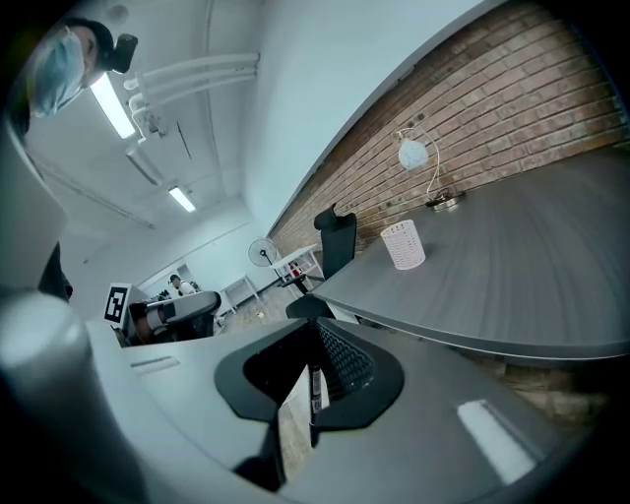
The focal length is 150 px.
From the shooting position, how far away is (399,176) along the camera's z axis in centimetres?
80.0

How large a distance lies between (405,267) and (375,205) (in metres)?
0.85

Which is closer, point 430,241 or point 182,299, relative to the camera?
point 182,299

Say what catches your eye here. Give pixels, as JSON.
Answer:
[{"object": "thin dark pen", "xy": [310, 389]}]

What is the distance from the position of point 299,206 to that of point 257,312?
2.30 metres

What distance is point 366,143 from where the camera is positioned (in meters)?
0.84

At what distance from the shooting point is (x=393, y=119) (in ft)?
2.06

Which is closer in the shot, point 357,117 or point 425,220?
point 425,220

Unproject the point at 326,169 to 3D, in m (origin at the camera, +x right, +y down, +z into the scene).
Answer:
(0.093, -0.710, 1.261)

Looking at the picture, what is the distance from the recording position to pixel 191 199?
2.94 metres

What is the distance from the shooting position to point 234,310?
356.7 cm

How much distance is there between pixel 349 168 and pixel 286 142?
2.386 ft

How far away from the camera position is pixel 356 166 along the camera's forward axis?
39.66 inches

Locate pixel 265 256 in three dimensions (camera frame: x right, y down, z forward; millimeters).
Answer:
(-1444, 251, 4085)

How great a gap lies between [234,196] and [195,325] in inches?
191.61

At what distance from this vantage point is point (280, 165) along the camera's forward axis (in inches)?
62.87

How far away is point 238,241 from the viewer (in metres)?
4.04

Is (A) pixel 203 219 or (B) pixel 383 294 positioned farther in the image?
(A) pixel 203 219
